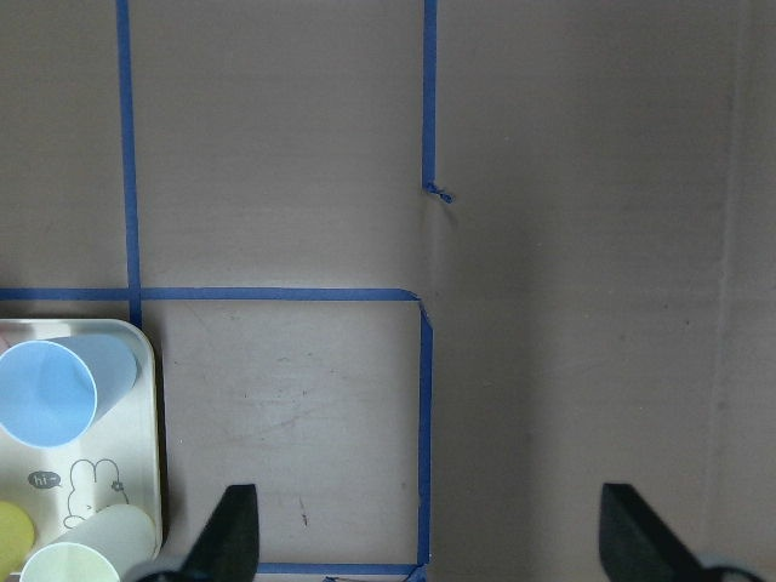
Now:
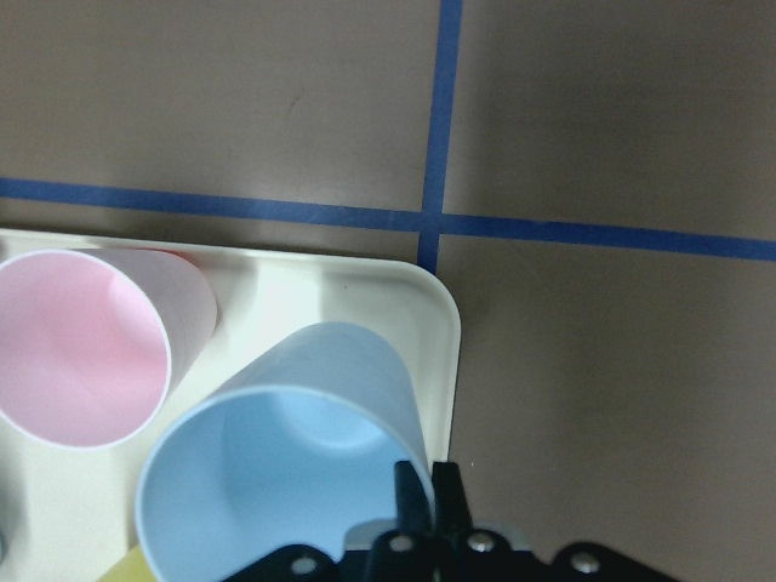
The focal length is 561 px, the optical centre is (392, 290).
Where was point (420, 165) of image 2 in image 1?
[122, 260]
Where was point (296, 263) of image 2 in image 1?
[56, 324]
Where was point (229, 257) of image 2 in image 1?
[14, 324]
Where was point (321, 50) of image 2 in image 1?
[57, 200]
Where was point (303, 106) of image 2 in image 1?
[51, 232]
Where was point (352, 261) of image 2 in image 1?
[88, 320]
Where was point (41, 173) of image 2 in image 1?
out of view
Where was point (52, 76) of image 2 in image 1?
out of view
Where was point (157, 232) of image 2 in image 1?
out of view
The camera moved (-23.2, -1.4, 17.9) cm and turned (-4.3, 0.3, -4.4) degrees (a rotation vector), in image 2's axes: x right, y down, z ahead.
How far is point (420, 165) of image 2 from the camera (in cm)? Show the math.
In image 1: (122, 260)
Lens distortion: small
Without the rotation = (122, 260) rotated by (4.3, -0.3, 4.4) degrees = (121, 196)
Shift in x = 121 - 420 = -299 px
Pixels from centre = 121 - 392 = -271 px
Depth = (focal length · move right - pixels from centre · move ahead) / shift = (561 · (-23.2) - (-271) · 17.9) / (-299) = (-13015.2 - (-4850.9)) / (-299) = -8164.3 / (-299) = 27.3 cm
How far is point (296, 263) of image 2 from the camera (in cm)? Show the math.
In image 1: (56, 324)
Lens distortion: small
Without the rotation = (56, 324) rotated by (4.3, -0.3, 4.4) degrees = (52, 256)
Shift in x = 52 - 296 = -244 px
Pixels from centre = 52 - 392 = -340 px
Depth = (focal length · move right - pixels from centre · move ahead) / shift = (561 · (-23.2) - (-340) · 17.9) / (-244) = (-13015.2 - (-6086)) / (-244) = -6929.2 / (-244) = 28.4 cm
